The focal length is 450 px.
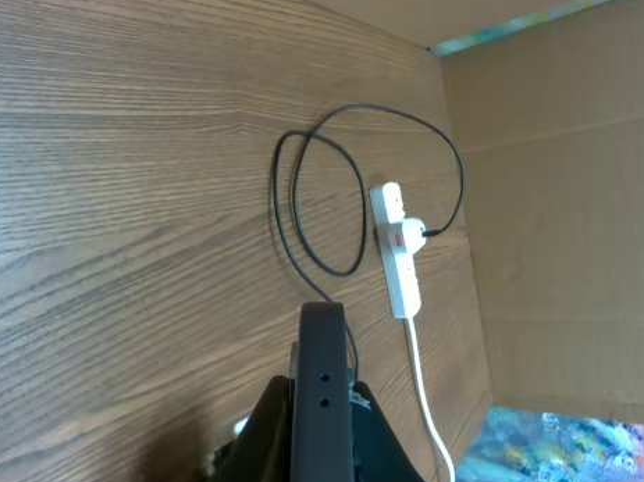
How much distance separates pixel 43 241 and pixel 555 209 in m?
0.886

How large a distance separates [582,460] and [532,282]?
1.329 ft

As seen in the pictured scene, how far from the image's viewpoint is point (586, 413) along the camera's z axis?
0.934 metres

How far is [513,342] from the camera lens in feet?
3.254

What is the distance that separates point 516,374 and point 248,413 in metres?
0.765

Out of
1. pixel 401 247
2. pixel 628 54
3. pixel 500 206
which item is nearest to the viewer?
pixel 401 247

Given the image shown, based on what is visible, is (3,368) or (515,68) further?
(515,68)

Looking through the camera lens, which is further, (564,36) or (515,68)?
(515,68)

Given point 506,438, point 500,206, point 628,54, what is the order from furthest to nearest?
point 506,438 > point 500,206 > point 628,54

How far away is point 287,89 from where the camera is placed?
540mm

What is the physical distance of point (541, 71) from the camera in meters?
0.865

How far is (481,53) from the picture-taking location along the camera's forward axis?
0.923 m

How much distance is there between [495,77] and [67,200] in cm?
85.7

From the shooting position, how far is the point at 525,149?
91.0 cm

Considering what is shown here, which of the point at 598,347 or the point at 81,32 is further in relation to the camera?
the point at 598,347

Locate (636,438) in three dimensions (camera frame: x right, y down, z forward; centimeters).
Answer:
(63.3, 39.8, 89.2)

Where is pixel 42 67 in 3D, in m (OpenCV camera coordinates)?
(-0.198, -0.123, 0.319)

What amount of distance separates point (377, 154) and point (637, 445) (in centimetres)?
79.8

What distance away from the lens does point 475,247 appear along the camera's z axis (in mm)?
1006

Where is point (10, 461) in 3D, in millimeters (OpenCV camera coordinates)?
(-196, 139, 283)

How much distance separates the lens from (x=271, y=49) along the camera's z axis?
52.3 centimetres

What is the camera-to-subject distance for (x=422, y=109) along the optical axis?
34.26 inches

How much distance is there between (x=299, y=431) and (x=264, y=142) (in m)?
0.453
